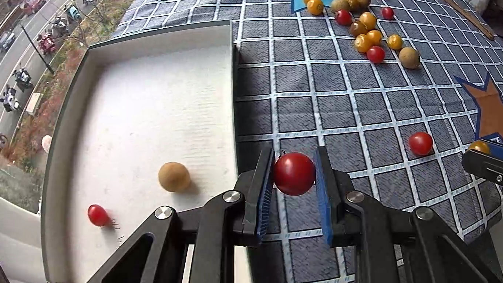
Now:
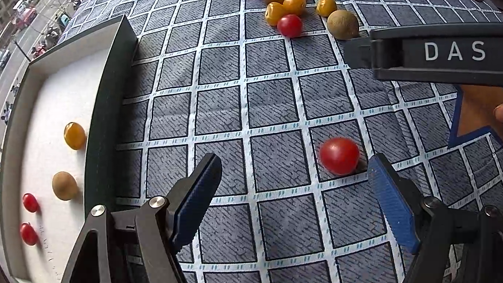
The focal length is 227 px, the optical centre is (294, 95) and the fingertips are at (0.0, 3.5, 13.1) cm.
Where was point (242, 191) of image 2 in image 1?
[363, 167]
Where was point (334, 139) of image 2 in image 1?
[416, 133]
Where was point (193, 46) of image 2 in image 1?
[301, 60]
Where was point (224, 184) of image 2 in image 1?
[351, 163]
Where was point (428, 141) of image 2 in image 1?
[463, 138]
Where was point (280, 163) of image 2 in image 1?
[385, 149]
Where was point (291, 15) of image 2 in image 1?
[376, 47]
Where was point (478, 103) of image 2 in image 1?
[490, 117]
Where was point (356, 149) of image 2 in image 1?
[431, 139]
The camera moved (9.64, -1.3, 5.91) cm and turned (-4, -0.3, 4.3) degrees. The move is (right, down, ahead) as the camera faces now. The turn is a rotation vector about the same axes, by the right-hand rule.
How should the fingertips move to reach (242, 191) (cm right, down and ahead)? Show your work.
Same point in image 1: (363, 167)
Lens distortion: too large to triangulate
Depth ≈ 12.6 cm
Right of the camera ≈ -3.1 cm
Down from the camera ≈ 5.8 cm
Offset = (right, down, depth) - fingertips = (-3.1, 5.8, 12.6) - (0.0, 3.5, 13.1) = (-3.1, 2.3, -0.5) cm
Between the fingers? no
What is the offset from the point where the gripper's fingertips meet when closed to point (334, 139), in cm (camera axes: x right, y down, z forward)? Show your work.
Same point in image 1: (416, 133)
Lens distortion: too large to triangulate
Depth ≈ 13.0 cm
Right of the camera = (x - centre x) × depth / focal length = (334 - 294) × 13.0 / 227 = 2.3 cm
Down from the camera = (y - centre y) × depth / focal length = (139 - 95) × 13.0 / 227 = 2.5 cm
Offset = (right, down, depth) - fingertips = (2.3, 2.5, 13.0) - (0.0, 3.5, 13.1) = (2.3, -1.0, -0.1) cm
Between the fingers? maybe
